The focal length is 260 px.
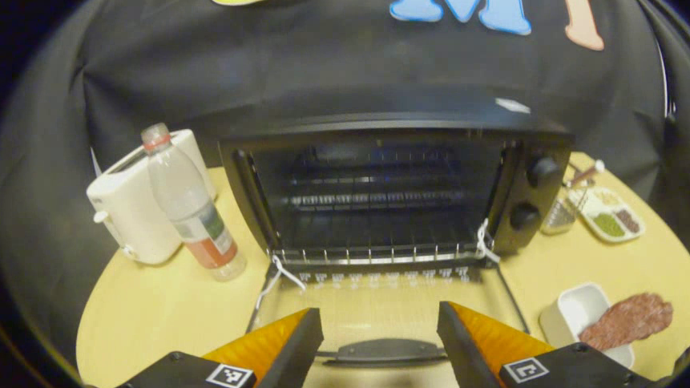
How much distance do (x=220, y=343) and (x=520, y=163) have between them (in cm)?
38.8

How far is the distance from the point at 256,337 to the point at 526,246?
1.144 ft

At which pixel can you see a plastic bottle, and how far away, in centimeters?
(190, 212), 24.5 centimeters

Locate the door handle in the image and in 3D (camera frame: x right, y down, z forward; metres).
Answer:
(383, 349), at (0.033, 0.174, 0.206)

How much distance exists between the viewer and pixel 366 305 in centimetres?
25.9

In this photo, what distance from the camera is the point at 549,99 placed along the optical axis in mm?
444

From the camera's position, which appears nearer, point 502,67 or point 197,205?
point 197,205

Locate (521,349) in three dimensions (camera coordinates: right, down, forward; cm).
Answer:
(7.1, 7.4, 6.9)

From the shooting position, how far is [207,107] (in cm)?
52.2

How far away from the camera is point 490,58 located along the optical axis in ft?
1.38

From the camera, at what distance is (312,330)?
124 mm

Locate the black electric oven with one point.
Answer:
(387, 185)

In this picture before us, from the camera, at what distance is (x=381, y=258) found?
287 mm

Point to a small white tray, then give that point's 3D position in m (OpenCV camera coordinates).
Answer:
[575, 303], at (0.266, 0.148, 0.180)

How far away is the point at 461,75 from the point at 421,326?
1.749 ft

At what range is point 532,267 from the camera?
0.25 meters

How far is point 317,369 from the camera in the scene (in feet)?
0.64

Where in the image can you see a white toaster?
(135, 212)

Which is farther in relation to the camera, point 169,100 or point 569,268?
point 169,100

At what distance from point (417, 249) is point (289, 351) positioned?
0.22m

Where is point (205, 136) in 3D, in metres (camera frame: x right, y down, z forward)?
(-0.358, -0.164, 0.569)

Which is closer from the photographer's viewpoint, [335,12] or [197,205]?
[197,205]
